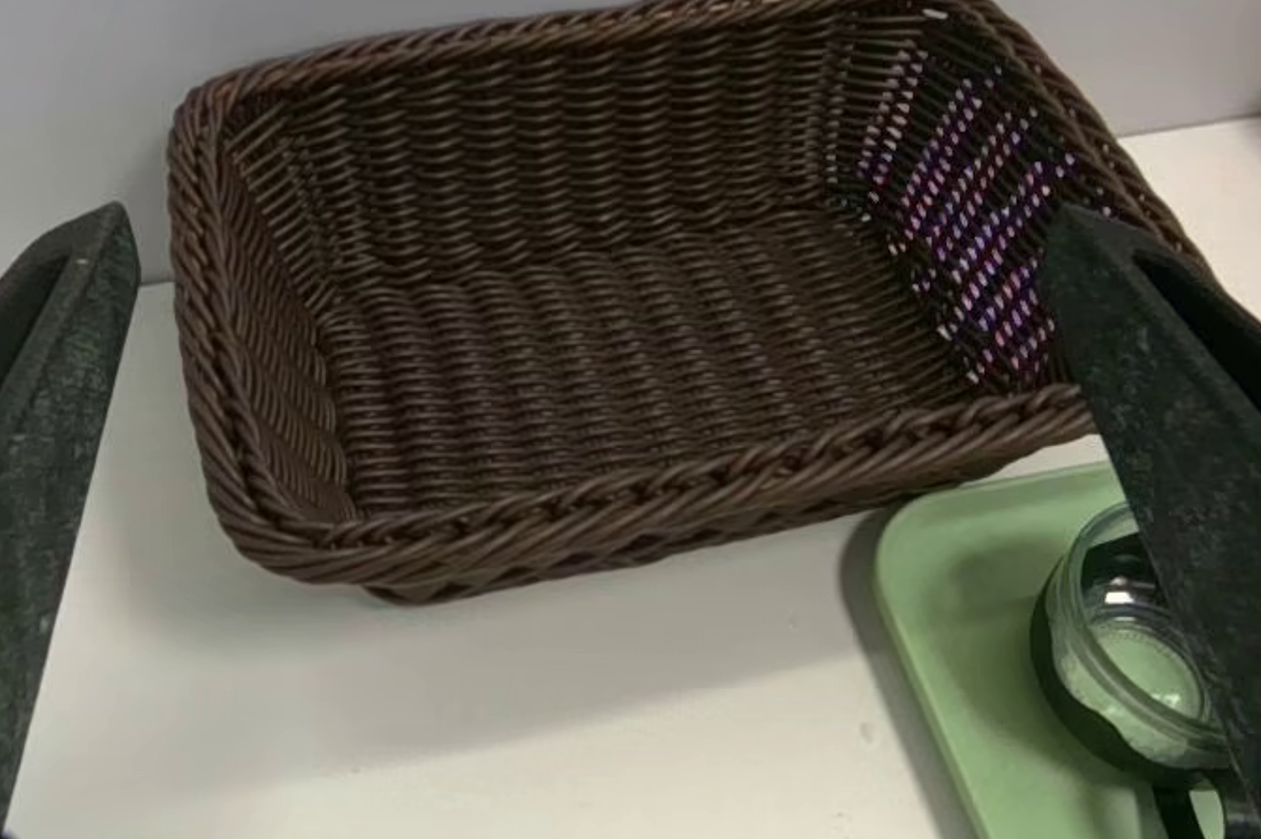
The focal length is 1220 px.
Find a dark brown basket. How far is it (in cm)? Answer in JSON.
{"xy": [612, 313], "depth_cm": 46.7}
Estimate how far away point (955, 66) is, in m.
0.446
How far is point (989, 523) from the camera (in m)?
0.408
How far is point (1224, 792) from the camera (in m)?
0.318
